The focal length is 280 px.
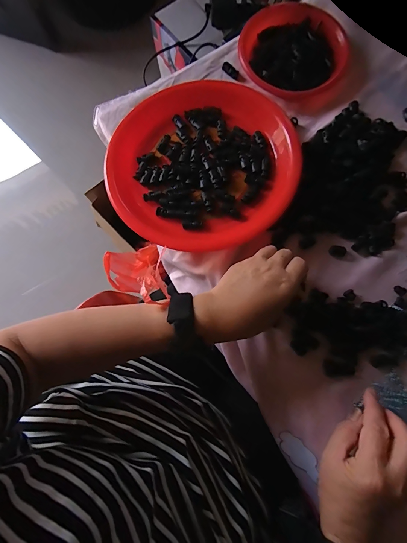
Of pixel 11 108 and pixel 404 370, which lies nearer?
pixel 404 370

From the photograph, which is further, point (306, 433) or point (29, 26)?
point (29, 26)

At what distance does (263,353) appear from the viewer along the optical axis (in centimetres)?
36.4

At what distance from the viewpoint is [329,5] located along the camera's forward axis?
44.2 centimetres

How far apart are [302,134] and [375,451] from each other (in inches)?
16.17

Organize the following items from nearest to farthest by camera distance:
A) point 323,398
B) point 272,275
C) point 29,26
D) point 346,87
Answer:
point 272,275
point 323,398
point 346,87
point 29,26

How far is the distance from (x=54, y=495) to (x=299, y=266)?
290 mm

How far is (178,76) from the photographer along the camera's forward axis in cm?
43.0

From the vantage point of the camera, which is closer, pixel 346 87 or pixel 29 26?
pixel 346 87

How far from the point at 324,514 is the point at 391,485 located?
0.258 ft

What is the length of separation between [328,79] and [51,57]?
1.207 meters

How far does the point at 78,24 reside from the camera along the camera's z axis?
1046 millimetres

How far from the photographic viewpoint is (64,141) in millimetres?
1537

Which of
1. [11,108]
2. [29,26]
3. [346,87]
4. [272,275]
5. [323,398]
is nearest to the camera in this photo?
[272,275]

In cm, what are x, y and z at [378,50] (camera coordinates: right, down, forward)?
(27.7, -34.9, 43.8)

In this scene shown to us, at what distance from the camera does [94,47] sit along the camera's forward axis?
1.138m

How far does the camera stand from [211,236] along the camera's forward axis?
14.15 inches

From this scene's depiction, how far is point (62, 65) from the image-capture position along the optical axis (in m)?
1.170

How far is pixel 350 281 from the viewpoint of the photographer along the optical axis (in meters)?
0.378

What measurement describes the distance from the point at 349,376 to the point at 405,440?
0.085 meters

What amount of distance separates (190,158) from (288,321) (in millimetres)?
258

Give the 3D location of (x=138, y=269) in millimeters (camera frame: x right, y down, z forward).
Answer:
(-155, -5, 676)

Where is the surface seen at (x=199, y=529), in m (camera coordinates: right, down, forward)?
(-0.004, 0.255, 0.277)
